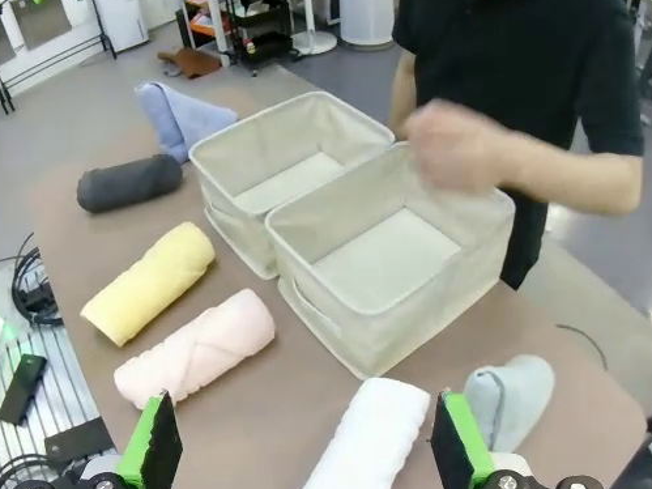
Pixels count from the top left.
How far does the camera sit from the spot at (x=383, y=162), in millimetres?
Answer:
Estimated at 712 mm.
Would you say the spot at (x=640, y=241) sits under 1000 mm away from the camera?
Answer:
No.
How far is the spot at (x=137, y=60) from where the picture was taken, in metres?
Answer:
3.473 m, roughly.
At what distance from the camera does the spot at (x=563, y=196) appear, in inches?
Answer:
That's 20.1 in.
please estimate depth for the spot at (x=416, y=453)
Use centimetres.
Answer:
The camera is 53.0 cm from the spot at (x=416, y=453).
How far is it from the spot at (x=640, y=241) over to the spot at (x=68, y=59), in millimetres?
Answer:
Around 4451 mm, point to point.
